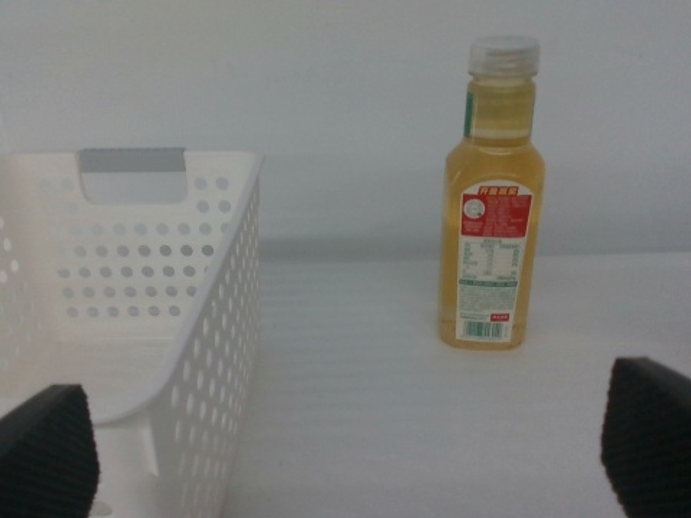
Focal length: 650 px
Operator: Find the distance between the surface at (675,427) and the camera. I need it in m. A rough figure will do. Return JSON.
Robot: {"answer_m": 0.10}
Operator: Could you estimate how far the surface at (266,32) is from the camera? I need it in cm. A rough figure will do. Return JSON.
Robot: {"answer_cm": 55}
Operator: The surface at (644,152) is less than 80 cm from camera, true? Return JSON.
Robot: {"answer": true}
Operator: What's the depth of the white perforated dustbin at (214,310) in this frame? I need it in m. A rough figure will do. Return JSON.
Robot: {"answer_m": 0.29}
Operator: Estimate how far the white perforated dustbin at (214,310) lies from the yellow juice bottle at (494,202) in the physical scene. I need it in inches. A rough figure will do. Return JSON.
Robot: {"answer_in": 8}
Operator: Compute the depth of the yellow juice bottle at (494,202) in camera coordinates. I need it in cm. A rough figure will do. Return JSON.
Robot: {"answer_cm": 41}
